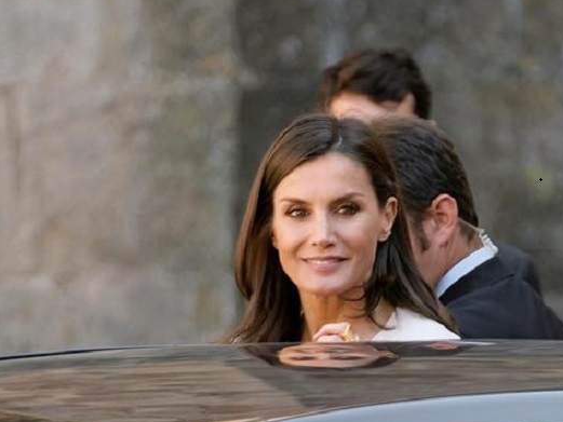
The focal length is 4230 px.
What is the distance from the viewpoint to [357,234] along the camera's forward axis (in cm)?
890

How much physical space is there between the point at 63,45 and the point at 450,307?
18.6ft

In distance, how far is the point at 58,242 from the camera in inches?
594

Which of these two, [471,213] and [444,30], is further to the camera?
[444,30]

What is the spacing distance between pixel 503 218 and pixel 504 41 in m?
0.66

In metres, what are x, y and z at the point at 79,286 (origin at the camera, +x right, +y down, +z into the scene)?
(-0.72, 0.27, 15.16)

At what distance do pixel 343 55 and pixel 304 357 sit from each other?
878 cm

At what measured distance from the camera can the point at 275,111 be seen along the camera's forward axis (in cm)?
1515

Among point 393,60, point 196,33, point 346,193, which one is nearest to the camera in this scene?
point 346,193

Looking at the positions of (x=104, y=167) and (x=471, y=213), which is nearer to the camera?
(x=471, y=213)

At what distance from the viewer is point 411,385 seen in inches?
223

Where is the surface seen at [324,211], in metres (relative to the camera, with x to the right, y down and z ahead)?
(0.09, 0.00, 8.90)

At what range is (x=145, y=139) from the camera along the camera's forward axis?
15.2 m

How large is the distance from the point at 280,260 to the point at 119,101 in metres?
6.10

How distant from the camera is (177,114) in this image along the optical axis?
596 inches

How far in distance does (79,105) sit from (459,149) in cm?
140

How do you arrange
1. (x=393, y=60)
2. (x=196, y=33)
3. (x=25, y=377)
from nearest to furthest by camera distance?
(x=25, y=377)
(x=393, y=60)
(x=196, y=33)

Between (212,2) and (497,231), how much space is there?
1390 mm

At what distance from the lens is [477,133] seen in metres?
15.4

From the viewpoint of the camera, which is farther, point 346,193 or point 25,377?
point 346,193

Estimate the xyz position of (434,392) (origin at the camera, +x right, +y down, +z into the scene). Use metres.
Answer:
(0.20, 0.24, 5.54)

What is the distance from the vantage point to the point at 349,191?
8962 mm

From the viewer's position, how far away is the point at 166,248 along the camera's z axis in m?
15.2
